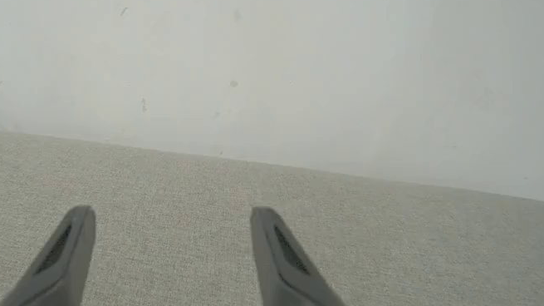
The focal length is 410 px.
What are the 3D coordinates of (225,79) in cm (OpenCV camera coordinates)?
(-6.4, -9.9, 56.0)

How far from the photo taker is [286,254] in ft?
0.31

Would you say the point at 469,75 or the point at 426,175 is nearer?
the point at 469,75

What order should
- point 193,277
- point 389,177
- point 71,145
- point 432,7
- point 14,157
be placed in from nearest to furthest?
point 193,277 → point 14,157 → point 71,145 → point 432,7 → point 389,177

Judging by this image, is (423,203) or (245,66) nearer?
(423,203)

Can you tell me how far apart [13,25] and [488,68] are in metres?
0.62

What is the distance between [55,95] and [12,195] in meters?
0.28

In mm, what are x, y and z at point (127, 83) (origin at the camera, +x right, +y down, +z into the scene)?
(-202, -98, 553)

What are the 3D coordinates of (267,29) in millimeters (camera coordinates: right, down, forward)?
(-7, -153, 529)

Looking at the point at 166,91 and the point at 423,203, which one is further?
the point at 166,91

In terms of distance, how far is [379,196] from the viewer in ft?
1.50

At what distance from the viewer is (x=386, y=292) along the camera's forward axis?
0.32 metres

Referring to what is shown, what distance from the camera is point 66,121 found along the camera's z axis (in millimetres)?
578

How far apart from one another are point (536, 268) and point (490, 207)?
102mm

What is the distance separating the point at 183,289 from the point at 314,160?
39.1 centimetres

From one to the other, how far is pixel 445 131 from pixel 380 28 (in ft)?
0.59

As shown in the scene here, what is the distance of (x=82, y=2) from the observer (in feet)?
1.61

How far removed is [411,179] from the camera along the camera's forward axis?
2.166 feet

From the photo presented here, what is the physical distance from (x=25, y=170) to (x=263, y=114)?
13.08 inches

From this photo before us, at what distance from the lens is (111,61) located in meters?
0.54

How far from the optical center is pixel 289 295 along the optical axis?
8.3 cm

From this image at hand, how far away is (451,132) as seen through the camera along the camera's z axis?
62.4 cm

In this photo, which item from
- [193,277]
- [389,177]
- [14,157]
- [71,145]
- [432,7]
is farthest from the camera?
[389,177]
